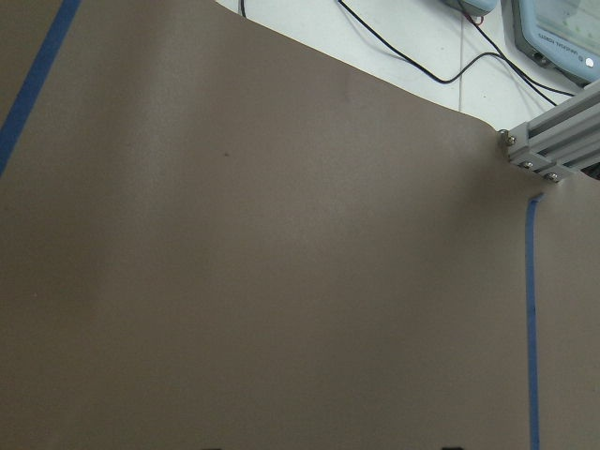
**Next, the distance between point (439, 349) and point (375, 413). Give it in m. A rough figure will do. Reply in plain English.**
About 0.07 m, straight-line.

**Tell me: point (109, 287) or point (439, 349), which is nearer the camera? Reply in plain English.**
Point (109, 287) is closer to the camera.

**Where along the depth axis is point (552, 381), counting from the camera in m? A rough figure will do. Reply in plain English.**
Roughly 0.35 m.

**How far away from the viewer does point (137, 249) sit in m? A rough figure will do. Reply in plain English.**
Point (137, 249) sits about 0.25 m away.

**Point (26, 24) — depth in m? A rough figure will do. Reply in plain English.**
The camera is 0.27 m from point (26, 24).

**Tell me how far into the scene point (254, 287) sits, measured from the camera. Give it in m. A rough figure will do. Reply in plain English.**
It's roughly 0.28 m from the lens.

